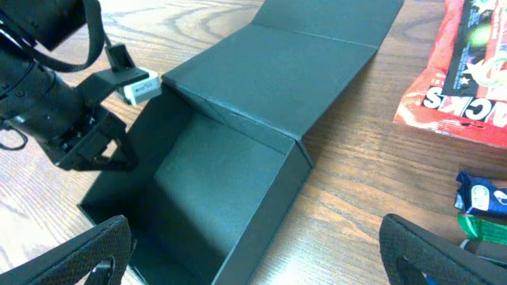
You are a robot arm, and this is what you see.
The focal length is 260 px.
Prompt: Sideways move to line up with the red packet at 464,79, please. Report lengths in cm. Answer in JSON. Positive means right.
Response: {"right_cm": 19.3}

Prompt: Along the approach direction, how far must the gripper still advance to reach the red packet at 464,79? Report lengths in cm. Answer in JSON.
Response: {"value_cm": 16.4}

